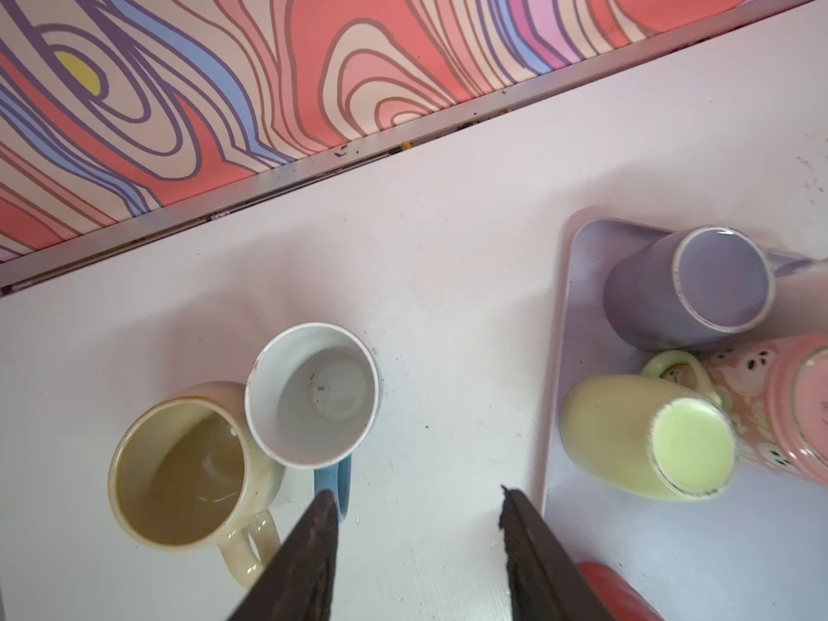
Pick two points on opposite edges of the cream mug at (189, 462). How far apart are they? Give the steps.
Physical size ≈ 10.0 cm
Opposite edges: (124, 435), (274, 498)
Size in the image = √((274 - 124)² + (498 - 435)²) = 163 px
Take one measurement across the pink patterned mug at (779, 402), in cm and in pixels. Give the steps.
Physical size ≈ 8.1 cm
Opposite edges: (760, 465), (800, 336)
Size in the image = √((800 - 760)² + (465 - 336)²) = 135 px
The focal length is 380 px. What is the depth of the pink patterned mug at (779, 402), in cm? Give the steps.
Depth = focal length × physical size / size in the image = 380 × 8.1 / 135 = 22.8 cm
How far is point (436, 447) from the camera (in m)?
0.33
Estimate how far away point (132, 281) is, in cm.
34.9
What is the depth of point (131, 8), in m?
0.23
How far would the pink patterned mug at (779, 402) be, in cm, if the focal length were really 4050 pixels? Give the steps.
Depth = focal length × physical size / size in the image = 4050 × 8.1 / 135 = 243.0 cm
